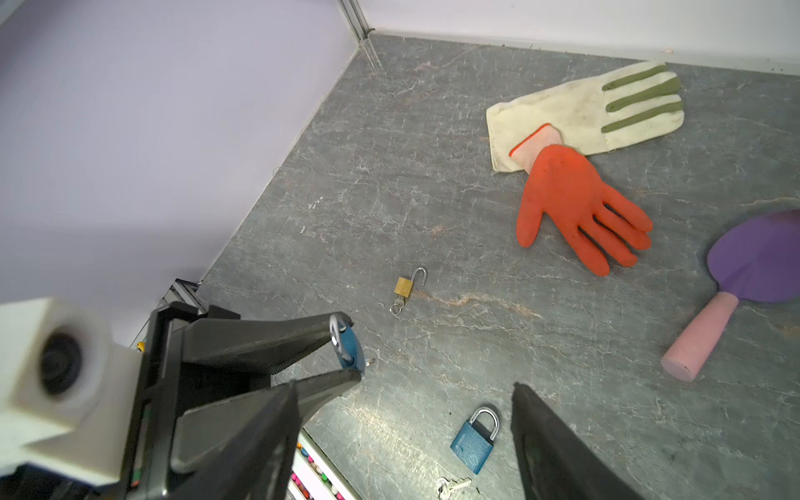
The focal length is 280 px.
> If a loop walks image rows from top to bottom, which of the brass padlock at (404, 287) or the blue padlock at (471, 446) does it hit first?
the brass padlock
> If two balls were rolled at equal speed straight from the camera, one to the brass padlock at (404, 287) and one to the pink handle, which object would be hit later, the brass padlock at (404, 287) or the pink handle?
the brass padlock
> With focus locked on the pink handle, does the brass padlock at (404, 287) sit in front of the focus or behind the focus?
behind the focus
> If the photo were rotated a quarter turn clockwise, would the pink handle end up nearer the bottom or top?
bottom
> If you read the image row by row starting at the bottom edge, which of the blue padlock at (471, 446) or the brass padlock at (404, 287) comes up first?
the blue padlock
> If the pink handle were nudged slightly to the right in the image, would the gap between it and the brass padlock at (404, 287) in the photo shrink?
no
